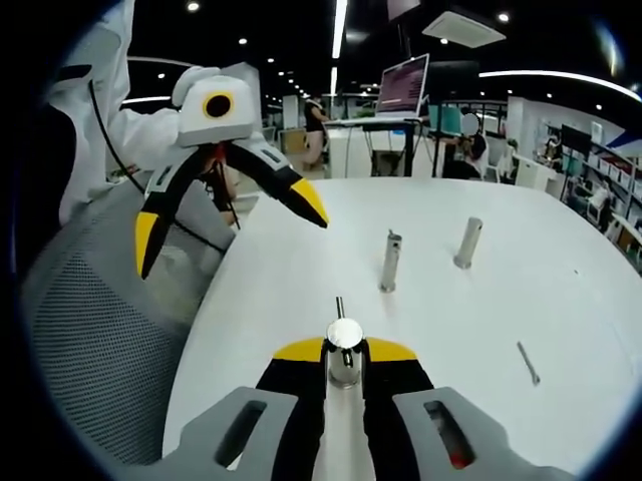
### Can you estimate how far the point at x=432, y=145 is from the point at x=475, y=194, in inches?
63.5 in

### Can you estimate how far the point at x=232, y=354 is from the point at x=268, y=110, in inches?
224.5 in

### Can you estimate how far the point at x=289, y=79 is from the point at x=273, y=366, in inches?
230.7 in

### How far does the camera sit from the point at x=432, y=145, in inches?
68.6 in

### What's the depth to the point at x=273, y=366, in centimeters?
7.6 cm

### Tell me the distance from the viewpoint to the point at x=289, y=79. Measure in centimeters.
402.7 cm

